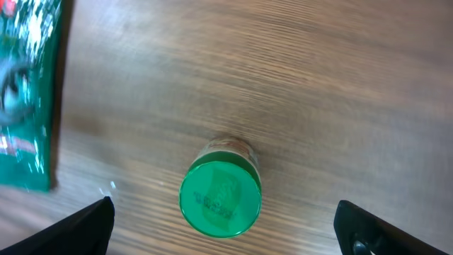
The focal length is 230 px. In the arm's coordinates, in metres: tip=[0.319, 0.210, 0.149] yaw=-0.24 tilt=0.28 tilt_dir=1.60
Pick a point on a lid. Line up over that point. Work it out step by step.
Lid: at (220, 197)
Going straight down, the gripper lands at: (232, 156)
Gap right in the image ≈ -0.009 m
Gap up in the image ≈ -0.028 m
Image right, in the arm's axes = (cos(yaw), sin(yaw)) = (cos(-0.24), sin(-0.24)) = (0.971, -0.238)
Image up, in the arm's axes = (-sin(yaw), cos(yaw)) = (0.238, 0.971)
Move = gap right × image right + gap up × image up = -0.009 × (0.971, -0.238) + (-0.028) × (0.238, 0.971) = (-0.015, -0.025) m
Target = tip + move = (0.319, 0.210) + (-0.015, -0.025) = (0.304, 0.185) m
Distance to move = √((-0.015)² + (-0.025)²) = 0.029 m
Already lined up (within 0.02 m)? 0.029 ≥ 0.02, so no
